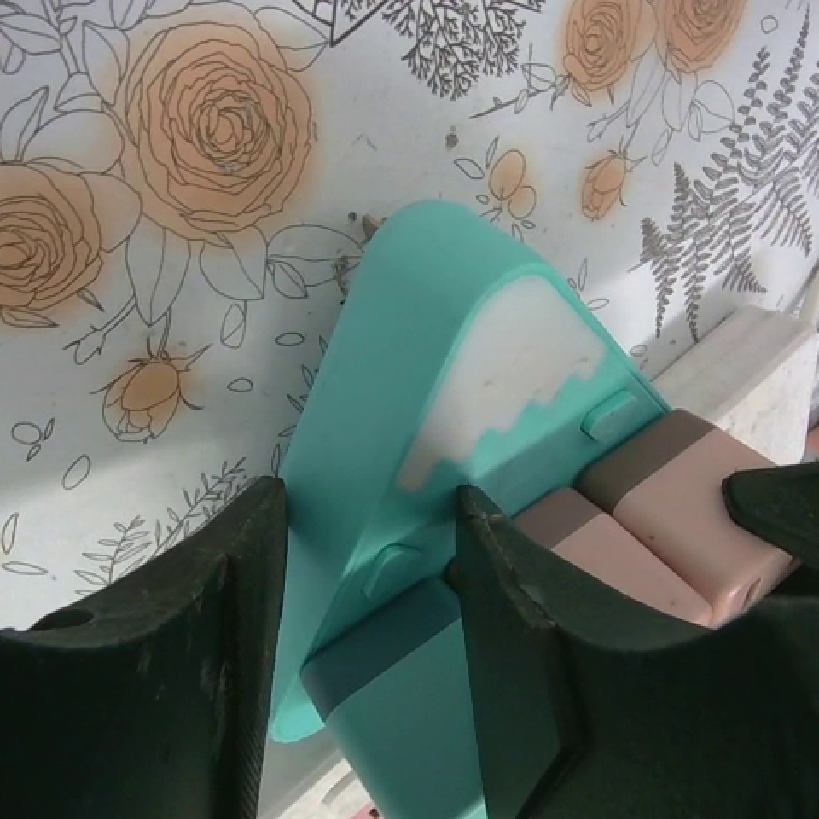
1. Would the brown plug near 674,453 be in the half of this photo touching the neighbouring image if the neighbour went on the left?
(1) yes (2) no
2
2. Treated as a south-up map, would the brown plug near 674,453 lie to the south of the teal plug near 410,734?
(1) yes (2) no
1
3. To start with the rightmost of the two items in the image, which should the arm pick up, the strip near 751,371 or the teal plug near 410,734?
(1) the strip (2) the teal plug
1
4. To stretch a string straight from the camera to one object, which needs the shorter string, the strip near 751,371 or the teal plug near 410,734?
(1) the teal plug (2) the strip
1
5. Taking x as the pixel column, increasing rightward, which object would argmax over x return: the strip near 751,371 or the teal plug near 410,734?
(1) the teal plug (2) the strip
2
